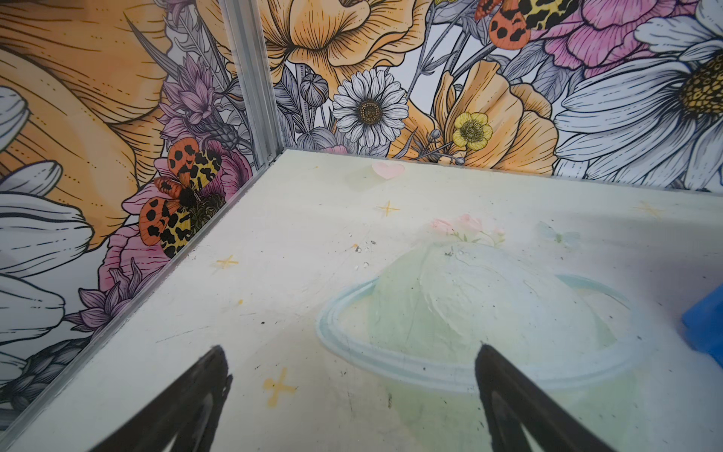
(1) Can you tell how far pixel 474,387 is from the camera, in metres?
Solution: roughly 0.181 metres
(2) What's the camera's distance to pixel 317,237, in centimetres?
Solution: roughly 29.7 centimetres
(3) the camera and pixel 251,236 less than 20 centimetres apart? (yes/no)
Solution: no
